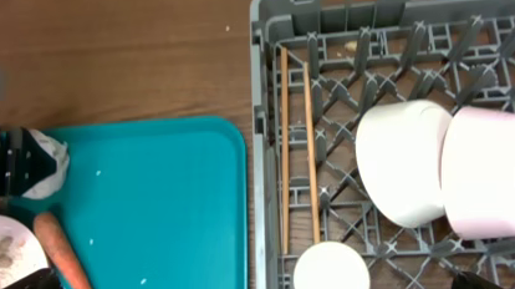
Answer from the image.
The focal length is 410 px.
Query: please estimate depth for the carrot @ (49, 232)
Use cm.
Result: 45.8 cm.
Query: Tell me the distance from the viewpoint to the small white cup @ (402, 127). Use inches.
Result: Looks like 13.3 in.
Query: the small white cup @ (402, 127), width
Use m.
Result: It's about 0.065 m across.
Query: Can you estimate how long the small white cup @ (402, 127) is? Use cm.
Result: I'd put the small white cup @ (402, 127) at 10.5 cm.
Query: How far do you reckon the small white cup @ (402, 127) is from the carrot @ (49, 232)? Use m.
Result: Best guess: 0.395 m.
